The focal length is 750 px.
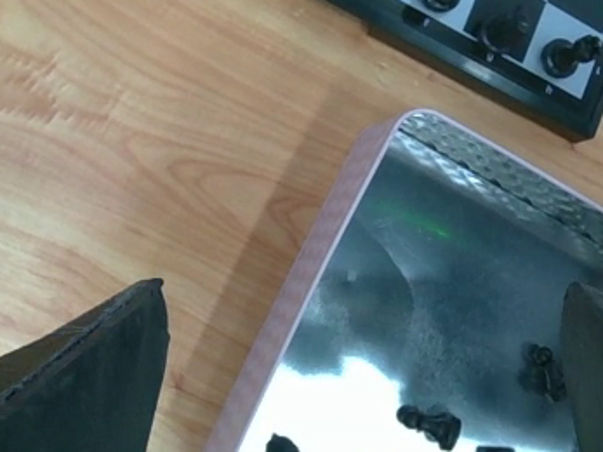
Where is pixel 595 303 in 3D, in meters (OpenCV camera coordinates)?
(0.050, 0.013, 0.124)

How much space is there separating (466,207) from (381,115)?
0.06m

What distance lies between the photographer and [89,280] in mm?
302

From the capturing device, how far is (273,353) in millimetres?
284

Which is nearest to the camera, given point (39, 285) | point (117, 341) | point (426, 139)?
point (117, 341)

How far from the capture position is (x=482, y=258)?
334 millimetres

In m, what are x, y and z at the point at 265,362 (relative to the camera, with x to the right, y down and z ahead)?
(-0.013, 0.051, 0.288)

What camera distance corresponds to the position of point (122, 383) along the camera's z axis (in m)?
0.12

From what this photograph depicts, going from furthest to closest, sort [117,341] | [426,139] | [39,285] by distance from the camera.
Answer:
[426,139], [39,285], [117,341]

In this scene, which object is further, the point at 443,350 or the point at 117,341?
the point at 443,350

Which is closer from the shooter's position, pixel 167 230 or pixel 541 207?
pixel 167 230

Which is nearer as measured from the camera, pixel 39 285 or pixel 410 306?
pixel 39 285

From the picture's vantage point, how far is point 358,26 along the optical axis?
1.066 ft

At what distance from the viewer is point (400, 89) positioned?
0.33 m

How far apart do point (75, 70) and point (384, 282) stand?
152 mm

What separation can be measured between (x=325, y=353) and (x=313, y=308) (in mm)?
20

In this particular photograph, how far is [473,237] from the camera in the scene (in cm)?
33.3

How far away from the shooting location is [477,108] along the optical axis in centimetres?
33.7

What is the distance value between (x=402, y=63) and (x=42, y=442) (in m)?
0.27

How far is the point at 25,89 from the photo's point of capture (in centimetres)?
29.7

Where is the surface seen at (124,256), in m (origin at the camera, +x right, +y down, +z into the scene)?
(-0.069, 0.012, 0.305)

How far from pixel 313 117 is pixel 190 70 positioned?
0.05 m

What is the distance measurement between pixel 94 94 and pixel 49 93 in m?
0.02
